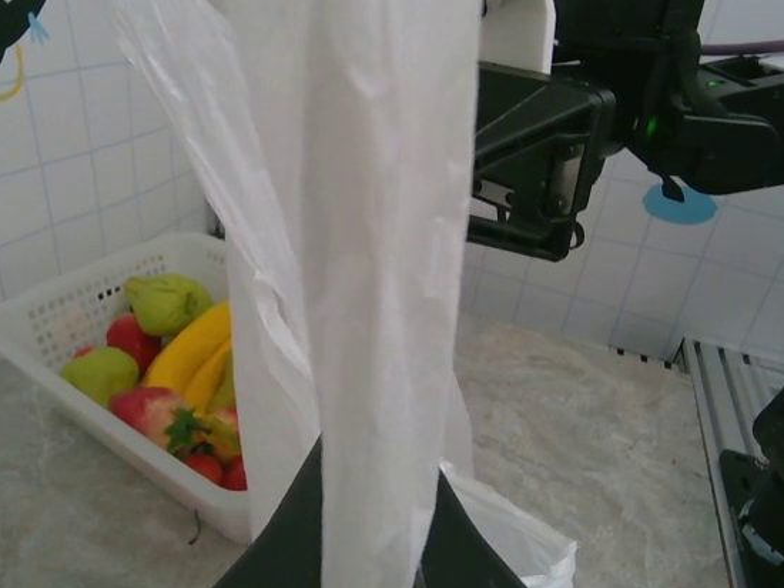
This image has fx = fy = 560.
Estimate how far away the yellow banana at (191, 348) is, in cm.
54.6
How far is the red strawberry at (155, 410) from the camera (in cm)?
43.4
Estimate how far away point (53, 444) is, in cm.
51.6
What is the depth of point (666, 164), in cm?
28.4
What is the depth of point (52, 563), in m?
0.420
